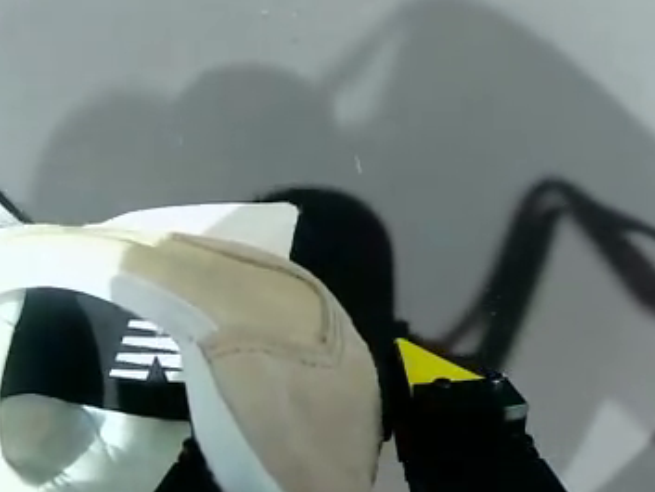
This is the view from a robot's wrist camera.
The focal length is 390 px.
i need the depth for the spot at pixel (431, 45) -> 6.2 inches
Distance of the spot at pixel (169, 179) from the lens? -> 6.0 inches
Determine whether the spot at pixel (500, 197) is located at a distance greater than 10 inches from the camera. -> no
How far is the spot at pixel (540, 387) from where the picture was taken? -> 6.7 inches
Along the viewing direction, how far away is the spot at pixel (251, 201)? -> 6.1 inches
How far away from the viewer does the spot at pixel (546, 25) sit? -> 6.4 inches
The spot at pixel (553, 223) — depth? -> 6.6 inches
